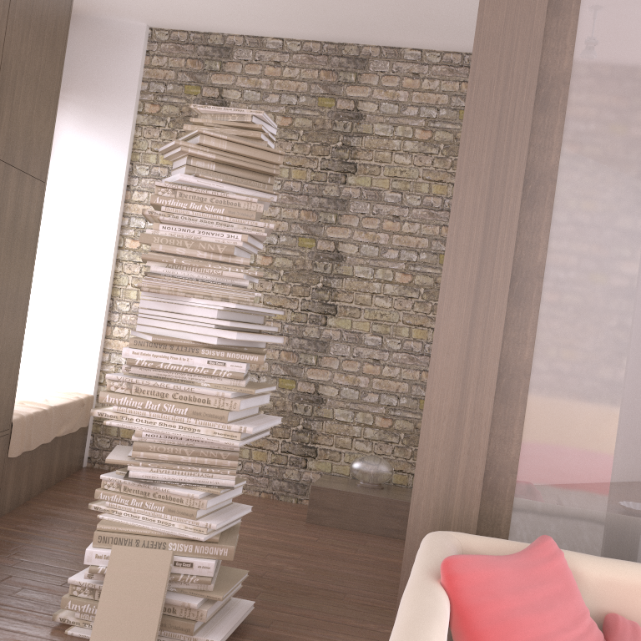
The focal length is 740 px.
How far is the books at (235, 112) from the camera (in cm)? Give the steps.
Edges: (192, 104), (277, 126)
True size ≈ 36.5 cm
Size in pixels = sqrt((277 - 192)^2 + (126 - 104)^2) = 88 px
Distance from the camera = focal length * true size / size in pixels = 740 * 36.5 / 88 = 306.9 cm
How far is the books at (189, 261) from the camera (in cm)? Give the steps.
Edges: (141, 256), (249, 269)
True size ≈ 44.1 cm
Size in pixels = sqrt((249 - 141)^2 + (269 - 256)^2) = 109 px
Distance from the camera = focal length * true size / size in pixels = 740 * 44.1 / 109 = 299.4 cm
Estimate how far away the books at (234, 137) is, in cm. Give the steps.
Edges: (183, 126), (273, 143)
True size ≈ 37.8 cm
Size in pixels = sqrt((273 - 183)^2 + (143 - 126)^2) = 92 px
Distance from the camera = focal length * true size / size in pixels = 740 * 37.8 / 92 = 304.0 cm
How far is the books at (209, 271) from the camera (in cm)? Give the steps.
Edges: (148, 261), (258, 279)
True size ≈ 45.9 cm
Size in pixels = sqrt((258 - 148)^2 + (279 - 261)^2) = 111 px
Distance from the camera = focal length * true size / size in pixels = 740 * 45.9 / 111 = 306.0 cm
